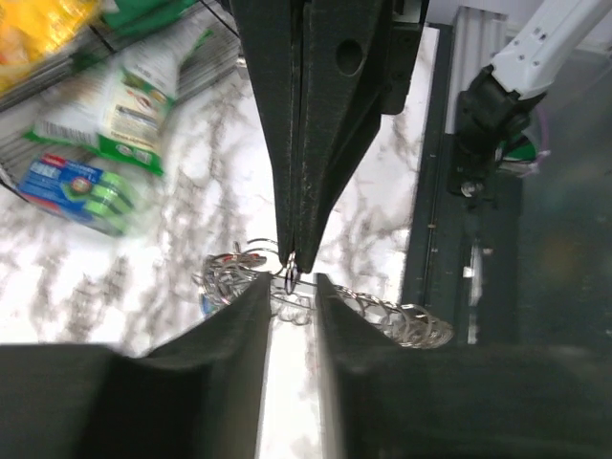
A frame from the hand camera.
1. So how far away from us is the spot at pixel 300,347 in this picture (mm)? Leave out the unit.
479
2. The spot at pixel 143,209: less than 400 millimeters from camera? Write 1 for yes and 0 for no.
0
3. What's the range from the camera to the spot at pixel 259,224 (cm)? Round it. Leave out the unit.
54
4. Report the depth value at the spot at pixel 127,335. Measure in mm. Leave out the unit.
476
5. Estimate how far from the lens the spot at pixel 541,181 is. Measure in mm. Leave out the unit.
581
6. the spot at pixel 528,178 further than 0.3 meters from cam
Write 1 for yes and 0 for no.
1
